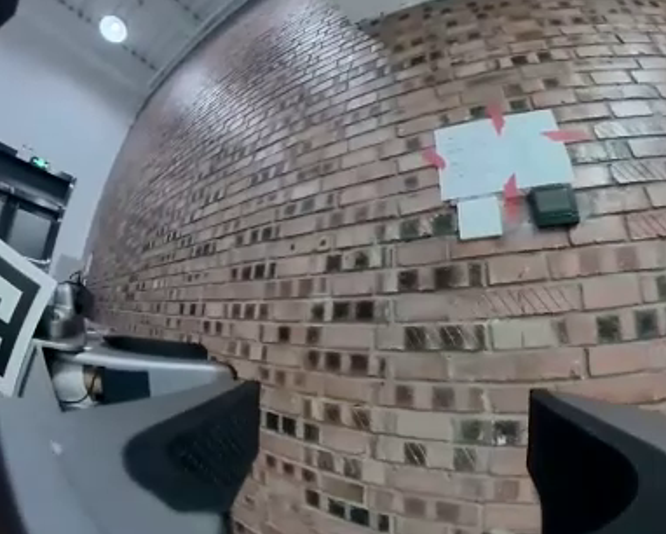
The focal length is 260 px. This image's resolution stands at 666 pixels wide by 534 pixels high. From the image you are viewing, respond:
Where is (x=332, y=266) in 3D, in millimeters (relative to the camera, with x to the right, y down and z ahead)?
(-3, -2, 676)

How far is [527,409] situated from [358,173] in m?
0.68

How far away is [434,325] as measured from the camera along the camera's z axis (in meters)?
0.49

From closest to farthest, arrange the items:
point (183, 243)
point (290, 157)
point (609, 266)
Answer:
point (609, 266) → point (290, 157) → point (183, 243)

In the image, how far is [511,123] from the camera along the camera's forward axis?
0.48 metres

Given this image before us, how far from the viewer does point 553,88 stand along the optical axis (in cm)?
43.1

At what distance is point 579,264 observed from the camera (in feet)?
1.15

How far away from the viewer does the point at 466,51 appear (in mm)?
601

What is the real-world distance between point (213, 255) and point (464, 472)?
41.28 inches

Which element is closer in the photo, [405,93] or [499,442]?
[499,442]

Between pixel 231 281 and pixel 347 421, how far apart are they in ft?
1.98

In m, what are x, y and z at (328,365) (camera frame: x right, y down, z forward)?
(-0.015, 0.233, 0.613)

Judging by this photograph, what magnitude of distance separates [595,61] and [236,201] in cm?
127.3

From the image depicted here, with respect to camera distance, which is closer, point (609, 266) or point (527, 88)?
point (609, 266)

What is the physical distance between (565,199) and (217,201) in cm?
122.5

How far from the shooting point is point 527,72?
47.8 centimetres

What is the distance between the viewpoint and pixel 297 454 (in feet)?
1.99

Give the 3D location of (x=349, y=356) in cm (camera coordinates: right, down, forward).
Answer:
(3.4, 20.4, 58.6)

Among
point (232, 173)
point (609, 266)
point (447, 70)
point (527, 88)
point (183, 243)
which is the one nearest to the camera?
point (609, 266)

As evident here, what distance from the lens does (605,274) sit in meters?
0.32

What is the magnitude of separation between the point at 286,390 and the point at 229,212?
71.3 centimetres

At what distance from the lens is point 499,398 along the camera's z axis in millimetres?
387

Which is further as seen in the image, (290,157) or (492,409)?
(290,157)
